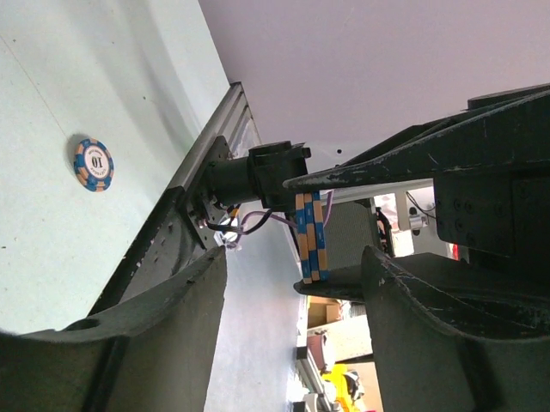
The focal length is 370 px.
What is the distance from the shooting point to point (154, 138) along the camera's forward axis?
1.380 feet

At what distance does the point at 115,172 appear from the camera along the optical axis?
34.6cm

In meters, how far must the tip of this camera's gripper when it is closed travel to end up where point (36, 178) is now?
0.210

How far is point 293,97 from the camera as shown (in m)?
0.758

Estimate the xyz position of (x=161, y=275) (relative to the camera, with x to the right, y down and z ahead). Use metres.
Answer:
(-0.114, 0.071, 0.381)

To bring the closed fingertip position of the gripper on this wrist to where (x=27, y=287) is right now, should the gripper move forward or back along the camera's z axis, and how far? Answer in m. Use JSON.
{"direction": "forward", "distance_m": 0.094}

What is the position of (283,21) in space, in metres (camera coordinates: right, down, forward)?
(0.016, -0.337, 0.671)

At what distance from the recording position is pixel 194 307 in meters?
0.097

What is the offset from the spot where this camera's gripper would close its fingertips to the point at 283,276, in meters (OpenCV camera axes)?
(0.012, 0.140, 0.682)

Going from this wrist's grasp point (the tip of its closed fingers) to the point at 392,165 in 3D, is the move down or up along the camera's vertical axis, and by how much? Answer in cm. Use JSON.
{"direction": "up", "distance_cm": 3.5}

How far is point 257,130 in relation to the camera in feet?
2.663

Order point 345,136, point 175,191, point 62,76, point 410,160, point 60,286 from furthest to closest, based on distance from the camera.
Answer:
1. point 345,136
2. point 175,191
3. point 62,76
4. point 60,286
5. point 410,160

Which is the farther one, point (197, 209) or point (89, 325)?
point (197, 209)

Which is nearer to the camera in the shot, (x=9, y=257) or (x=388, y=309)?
(x=388, y=309)

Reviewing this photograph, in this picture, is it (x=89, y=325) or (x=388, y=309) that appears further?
(x=388, y=309)

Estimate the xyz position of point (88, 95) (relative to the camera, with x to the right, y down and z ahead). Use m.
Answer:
(-0.161, -0.095, 0.328)

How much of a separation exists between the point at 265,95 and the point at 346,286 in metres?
0.666

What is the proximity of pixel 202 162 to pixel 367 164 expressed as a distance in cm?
39.5

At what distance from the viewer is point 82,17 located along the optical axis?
0.340 meters

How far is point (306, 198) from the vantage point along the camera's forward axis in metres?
0.151

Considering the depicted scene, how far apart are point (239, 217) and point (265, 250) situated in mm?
156

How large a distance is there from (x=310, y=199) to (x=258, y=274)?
537 mm

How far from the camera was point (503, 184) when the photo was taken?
0.140m

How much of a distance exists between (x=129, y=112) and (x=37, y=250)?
178 mm

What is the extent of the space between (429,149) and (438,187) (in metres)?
0.058

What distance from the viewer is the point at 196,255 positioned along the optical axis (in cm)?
45.3

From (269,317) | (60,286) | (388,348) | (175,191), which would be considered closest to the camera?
(388,348)
